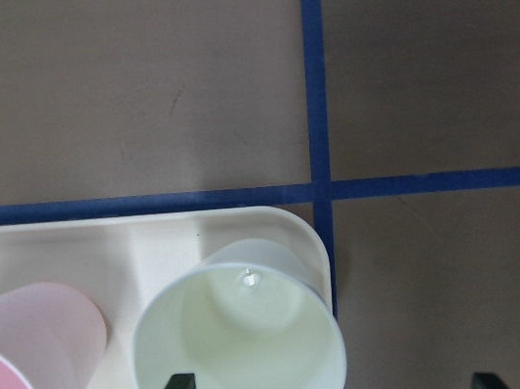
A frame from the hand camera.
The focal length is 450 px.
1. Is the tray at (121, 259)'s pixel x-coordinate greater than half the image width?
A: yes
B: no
B
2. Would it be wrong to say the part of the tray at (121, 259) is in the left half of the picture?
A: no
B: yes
A
